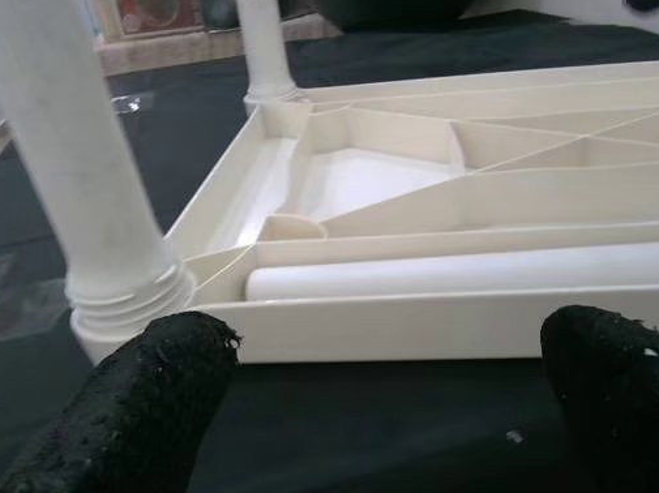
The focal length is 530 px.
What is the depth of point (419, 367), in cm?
21.7
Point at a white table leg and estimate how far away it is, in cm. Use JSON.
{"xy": [125, 278], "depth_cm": 20.6}
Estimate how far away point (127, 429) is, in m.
0.063
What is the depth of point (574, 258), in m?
0.224
